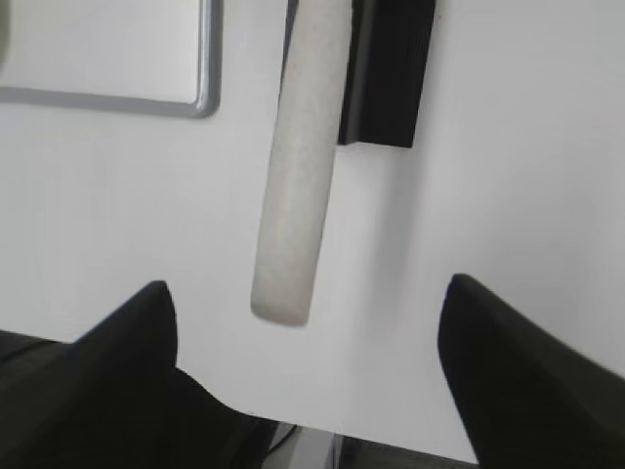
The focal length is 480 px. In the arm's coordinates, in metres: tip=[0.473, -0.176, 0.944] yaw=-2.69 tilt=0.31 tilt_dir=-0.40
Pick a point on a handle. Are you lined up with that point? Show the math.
Handle: at (295, 176)
Where the gripper would land: (324, 286)
Offset right in the image: about -0.008 m
Offset up in the image: about 0.033 m
Image right, in the arm's axes = (cos(yaw), sin(yaw)) = (cos(-2.69), sin(-2.69)) = (-0.900, -0.436)
Image up, in the arm's axes = (-sin(yaw), cos(yaw)) = (0.436, -0.900)
Move = offset right * image right + offset up * image up = -0.008 * (-0.900, -0.436) + 0.033 * (0.436, -0.900) = (0.022, -0.026) m
New position = tip + move = (0.473, -0.176) + (0.022, -0.026) = (0.495, -0.202) m
Length of the move = sqrt(0.022^2 + (-0.026)^2) = 0.034 m
Lined up (within 0.02 m)? 0.034 >= 0.02, so no
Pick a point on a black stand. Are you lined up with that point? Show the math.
Black stand: at (390, 73)
Where the gripper would land: (324, 286)
Offset right in the image: about 0.013 m
Offset up in the image: about 0.074 m
Image right, in the arm's axes = (cos(yaw), sin(yaw)) = (cos(-2.69), sin(-2.69)) = (-0.900, -0.436)
Image up, in the arm's axes = (-sin(yaw), cos(yaw)) = (0.436, -0.900)
Move = offset right * image right + offset up * image up = 0.013 * (-0.900, -0.436) + 0.074 * (0.436, -0.900) = (0.021, -0.072) m
New position = tip + move = (0.473, -0.176) + (0.021, -0.072) = (0.494, -0.248) m
Length of the move = sqrt(0.021^2 + (-0.072)^2) = 0.075 m
Lined up (within 0.02 m)? 0.075 >= 0.02, so no
